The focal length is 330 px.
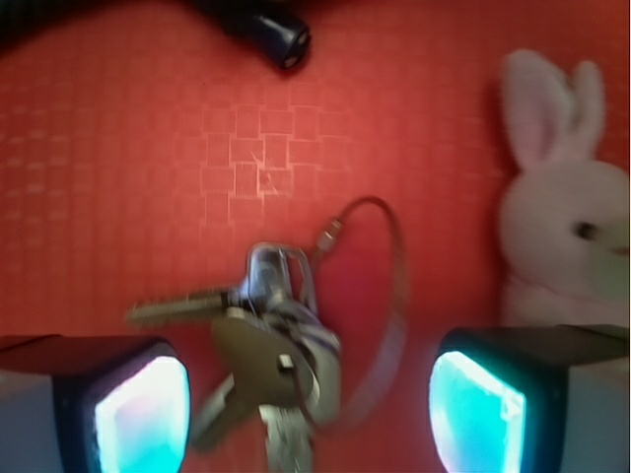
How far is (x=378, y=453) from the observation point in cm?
10.0

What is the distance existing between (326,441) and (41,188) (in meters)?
0.119

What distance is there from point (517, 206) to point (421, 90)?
0.141 feet

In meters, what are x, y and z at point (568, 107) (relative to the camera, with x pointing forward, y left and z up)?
(0.078, -0.070, 0.035)

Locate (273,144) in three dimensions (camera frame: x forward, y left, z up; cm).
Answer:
(9.5, 0.8, 2.8)

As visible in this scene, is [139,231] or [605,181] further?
[139,231]

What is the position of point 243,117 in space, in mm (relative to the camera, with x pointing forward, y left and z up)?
(94, 17, 36)

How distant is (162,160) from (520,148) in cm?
10.1

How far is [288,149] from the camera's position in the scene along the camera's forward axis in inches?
3.73

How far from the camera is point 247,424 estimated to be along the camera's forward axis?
9.9 cm

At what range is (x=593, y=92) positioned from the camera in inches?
3.14

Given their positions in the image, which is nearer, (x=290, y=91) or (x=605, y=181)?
(x=605, y=181)

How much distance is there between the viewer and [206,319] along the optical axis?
3.78 inches

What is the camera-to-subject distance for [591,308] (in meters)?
0.070

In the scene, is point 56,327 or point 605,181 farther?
point 56,327

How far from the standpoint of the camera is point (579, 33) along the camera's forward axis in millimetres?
93

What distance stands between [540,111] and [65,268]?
14.3cm

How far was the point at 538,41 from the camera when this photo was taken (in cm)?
9.4

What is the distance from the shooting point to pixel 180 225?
0.096 meters

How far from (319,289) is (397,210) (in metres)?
0.033

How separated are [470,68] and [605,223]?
0.191 feet
